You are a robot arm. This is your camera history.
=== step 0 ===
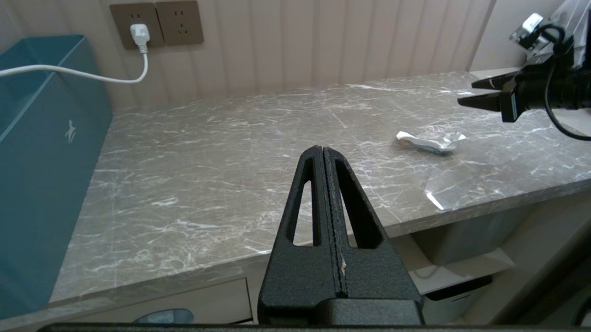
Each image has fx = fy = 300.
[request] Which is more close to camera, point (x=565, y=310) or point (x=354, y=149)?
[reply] point (x=354, y=149)
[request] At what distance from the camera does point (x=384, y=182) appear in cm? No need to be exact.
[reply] 54
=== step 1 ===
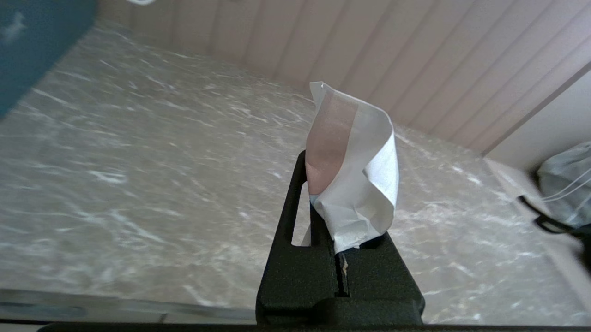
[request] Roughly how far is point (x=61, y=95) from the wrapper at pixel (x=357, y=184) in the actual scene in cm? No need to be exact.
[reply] 49
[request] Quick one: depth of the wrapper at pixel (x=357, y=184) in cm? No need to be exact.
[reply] 9
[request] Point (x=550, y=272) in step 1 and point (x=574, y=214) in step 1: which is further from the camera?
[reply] point (x=574, y=214) in step 1
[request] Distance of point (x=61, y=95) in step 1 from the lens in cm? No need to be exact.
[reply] 41
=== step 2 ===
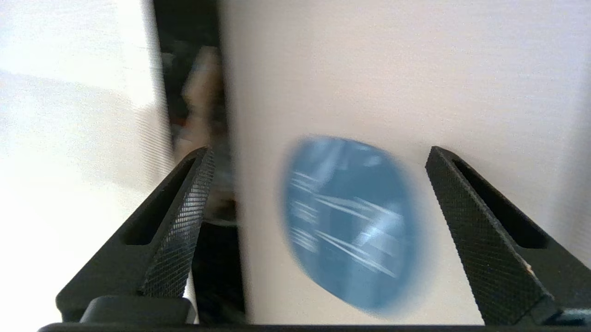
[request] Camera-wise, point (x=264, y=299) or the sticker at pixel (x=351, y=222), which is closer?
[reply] sticker at pixel (x=351, y=222)
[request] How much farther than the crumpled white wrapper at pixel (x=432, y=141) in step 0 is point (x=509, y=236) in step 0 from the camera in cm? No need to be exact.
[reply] 28
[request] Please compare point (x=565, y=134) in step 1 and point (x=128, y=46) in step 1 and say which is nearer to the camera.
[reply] point (x=128, y=46) in step 1
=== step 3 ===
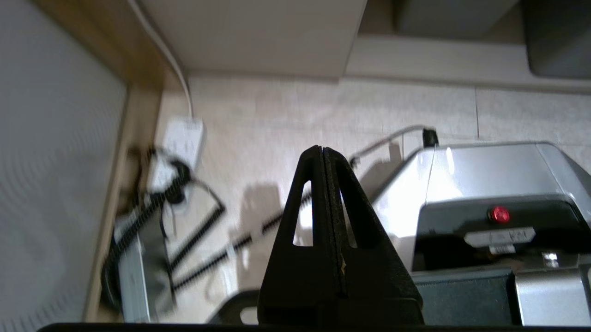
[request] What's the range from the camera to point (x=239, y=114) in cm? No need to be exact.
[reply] 75
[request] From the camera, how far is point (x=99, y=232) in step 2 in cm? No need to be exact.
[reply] 19
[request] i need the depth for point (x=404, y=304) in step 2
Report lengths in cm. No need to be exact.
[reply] 12
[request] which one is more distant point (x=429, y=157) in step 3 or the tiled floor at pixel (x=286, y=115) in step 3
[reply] tiled floor at pixel (x=286, y=115) in step 3
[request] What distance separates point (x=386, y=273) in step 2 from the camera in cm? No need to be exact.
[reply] 12
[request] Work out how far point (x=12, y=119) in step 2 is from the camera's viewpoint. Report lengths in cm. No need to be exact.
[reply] 19
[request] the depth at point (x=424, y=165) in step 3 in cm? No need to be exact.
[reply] 48
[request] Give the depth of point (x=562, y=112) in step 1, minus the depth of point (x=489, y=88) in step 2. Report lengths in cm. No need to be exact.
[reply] 72
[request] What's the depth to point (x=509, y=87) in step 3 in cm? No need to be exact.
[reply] 78
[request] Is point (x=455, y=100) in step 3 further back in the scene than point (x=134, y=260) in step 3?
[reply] yes
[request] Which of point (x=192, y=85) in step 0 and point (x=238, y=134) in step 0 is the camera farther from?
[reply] point (x=192, y=85) in step 0
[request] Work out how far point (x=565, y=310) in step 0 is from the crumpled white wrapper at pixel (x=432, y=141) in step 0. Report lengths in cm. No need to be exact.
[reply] 63
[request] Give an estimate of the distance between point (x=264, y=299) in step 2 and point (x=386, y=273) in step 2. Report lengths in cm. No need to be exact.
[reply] 8
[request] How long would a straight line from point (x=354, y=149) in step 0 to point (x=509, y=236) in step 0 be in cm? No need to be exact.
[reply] 63
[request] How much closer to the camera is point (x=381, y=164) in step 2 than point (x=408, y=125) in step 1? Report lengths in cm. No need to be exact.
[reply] 72
